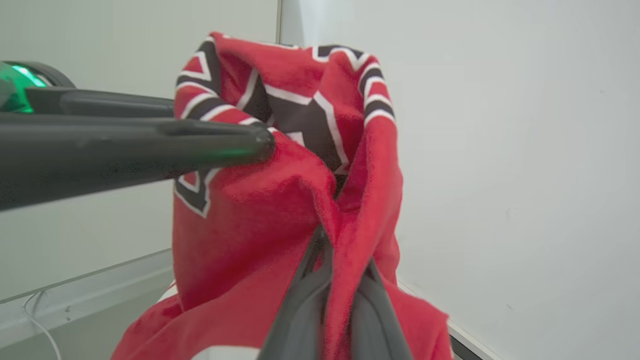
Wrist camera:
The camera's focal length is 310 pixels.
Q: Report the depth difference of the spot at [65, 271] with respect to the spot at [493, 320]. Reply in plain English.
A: 77 millimeters, approximately.
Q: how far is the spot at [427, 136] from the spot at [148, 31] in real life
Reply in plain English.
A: Approximately 491 millimeters.
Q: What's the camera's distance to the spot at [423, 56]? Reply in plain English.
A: Depth: 516 millimeters.
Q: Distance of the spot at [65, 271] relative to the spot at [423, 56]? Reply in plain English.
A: Looks like 721 millimeters.
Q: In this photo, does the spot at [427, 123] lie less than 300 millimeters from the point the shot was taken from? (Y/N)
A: N
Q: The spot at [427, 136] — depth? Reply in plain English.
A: 527 millimeters or so.
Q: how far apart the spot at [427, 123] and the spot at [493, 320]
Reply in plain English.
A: approx 350 millimeters
